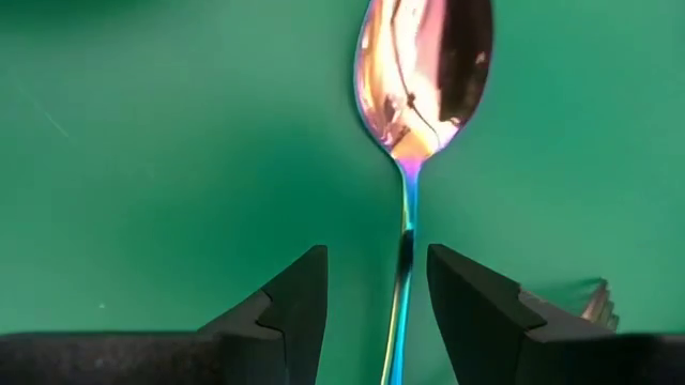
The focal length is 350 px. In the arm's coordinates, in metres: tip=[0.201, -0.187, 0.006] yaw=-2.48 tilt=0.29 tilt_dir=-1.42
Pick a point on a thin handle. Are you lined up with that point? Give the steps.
Thin handle: pixel (405, 246)
Going straight down, the gripper lands at: (368, 242)
Error right in the image ~ 0.014 m
Error up in the image ~ -0.002 m
Image right, in the arm's axes = (cos(yaw), sin(yaw)) = (cos(-2.48), sin(-2.48)) = (-0.789, -0.614)
Image up, in the arm's axes = (-sin(yaw), cos(yaw)) = (0.614, -0.789)
Move = error right * image right + error up * image up = 0.014 * (-0.789, -0.614) + (-0.002) * (0.614, -0.789) = (-0.012, -0.007) m
Target = tip + move = (0.201, -0.187) + (-0.012, -0.007) = (0.189, -0.194) m
Length of the move = sqrt((-0.012)**2 + (-0.007)**2) = 0.014 m
Lined up (within 0.02 m)? 0.014 < 0.02, so yes
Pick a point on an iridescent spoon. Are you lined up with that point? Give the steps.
Iridescent spoon: pixel (422, 75)
Going straight down, the gripper lands at: (368, 242)
Error right in the image ~ 0.014 m
Error up in the image ~ 0.056 m
Image right, in the arm's axes = (cos(yaw), sin(yaw)) = (cos(-2.48), sin(-2.48)) = (-0.789, -0.614)
Image up, in the arm's axes = (-sin(yaw), cos(yaw)) = (0.614, -0.789)
Move = error right * image right + error up * image up = 0.014 * (-0.789, -0.614) + 0.056 * (0.614, -0.789) = (0.023, -0.053) m
Target = tip + move = (0.201, -0.187) + (0.023, -0.053) = (0.224, -0.240) m
Length of the move = sqrt(0.023**2 + (-0.053)**2) = 0.058 m
Lined up (within 0.02 m)? 0.058 >= 0.02, so no
